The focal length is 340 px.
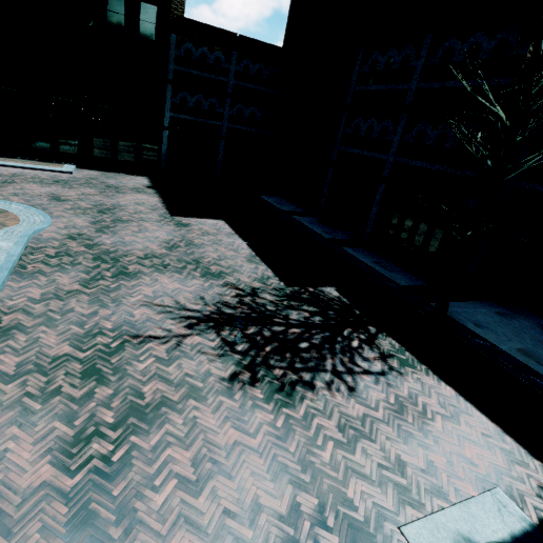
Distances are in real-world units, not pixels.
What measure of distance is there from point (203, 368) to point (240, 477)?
7.24 ft

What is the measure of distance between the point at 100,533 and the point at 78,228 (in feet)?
34.0

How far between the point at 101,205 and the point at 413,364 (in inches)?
542

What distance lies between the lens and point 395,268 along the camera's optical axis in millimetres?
14171

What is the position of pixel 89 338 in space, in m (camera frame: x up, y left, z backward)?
(-1.33, 3.65, -6.60)

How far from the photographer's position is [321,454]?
5371 millimetres

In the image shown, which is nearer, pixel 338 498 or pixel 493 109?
pixel 338 498

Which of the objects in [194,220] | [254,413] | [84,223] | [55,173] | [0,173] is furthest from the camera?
[55,173]

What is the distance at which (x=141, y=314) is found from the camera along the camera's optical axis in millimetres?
7733

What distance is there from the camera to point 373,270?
13.4 metres

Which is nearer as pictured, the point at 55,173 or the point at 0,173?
the point at 0,173

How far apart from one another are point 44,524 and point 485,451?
668 cm

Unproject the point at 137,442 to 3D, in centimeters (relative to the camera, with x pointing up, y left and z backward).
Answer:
(-244, 194, -484)

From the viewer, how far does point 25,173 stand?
17350 millimetres

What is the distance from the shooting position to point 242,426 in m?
5.50

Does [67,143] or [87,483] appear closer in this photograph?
[87,483]

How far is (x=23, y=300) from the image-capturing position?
725 centimetres

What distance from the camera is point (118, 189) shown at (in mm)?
17868

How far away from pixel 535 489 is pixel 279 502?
4.21m

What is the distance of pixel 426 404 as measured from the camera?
699 cm

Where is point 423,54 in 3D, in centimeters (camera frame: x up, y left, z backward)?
(833, -577, -1286)

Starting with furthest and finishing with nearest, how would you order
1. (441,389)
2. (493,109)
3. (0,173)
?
(0,173) → (493,109) → (441,389)

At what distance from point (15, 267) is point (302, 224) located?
13.0m
